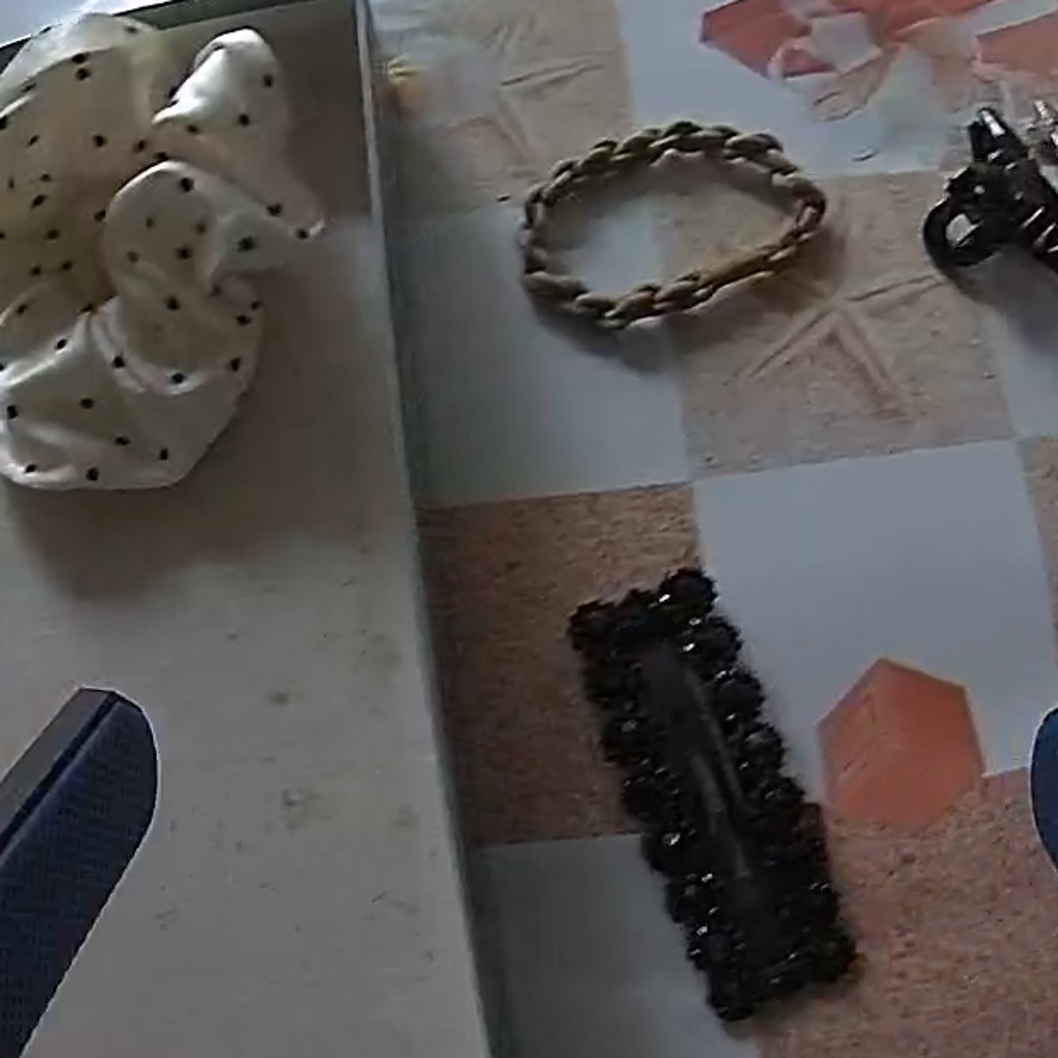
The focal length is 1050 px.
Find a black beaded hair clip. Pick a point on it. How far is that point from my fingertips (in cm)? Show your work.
Where the fingertips would meet: at (586, 673), depth ≈ 13.1 cm
Black beaded hair clip: at (731, 837), depth ≈ 17.0 cm
Ahead = object depth − fingertip depth = 17.0 − 13.1 = 3.9 cm
Right of the fingertips ≈ 2.5 cm
Down from the fingertips ≈ 4.1 cm
Straight-line distance = √(ahead² + right² + down²) = √(3.9² + 2.5² + 4.1²) = 6.2 cm
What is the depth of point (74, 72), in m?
0.18
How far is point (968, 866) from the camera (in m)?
0.17
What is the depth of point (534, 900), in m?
0.17
